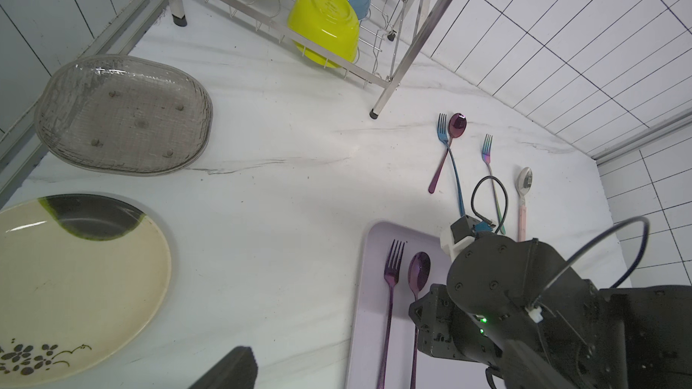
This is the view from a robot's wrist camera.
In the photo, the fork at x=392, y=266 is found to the right of the gripper.
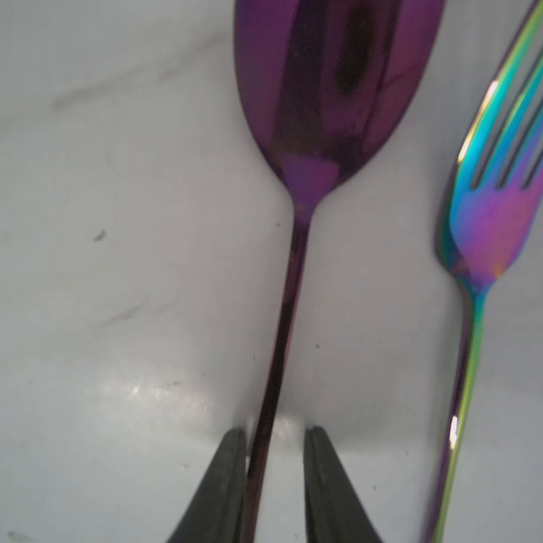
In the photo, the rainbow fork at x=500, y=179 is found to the right of the gripper.
